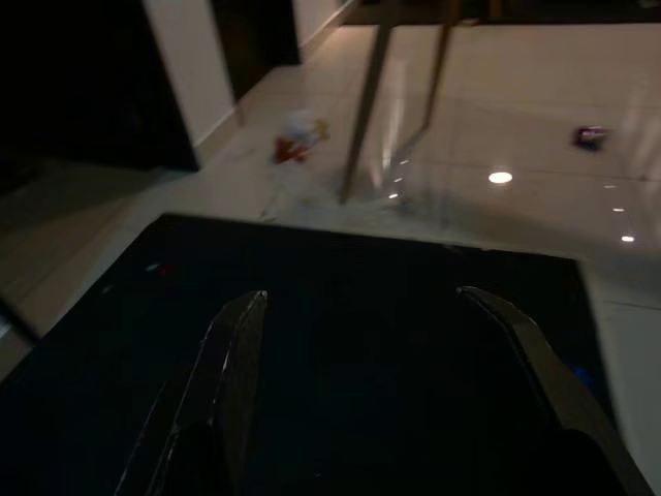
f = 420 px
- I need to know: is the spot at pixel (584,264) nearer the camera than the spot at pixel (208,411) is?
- No
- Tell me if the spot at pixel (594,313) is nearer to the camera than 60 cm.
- No
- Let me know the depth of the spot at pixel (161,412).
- Around 6.8 cm
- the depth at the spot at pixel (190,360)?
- Around 8.3 cm
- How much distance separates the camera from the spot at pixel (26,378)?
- Around 87.8 cm
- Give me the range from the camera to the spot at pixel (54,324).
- Around 98.5 cm
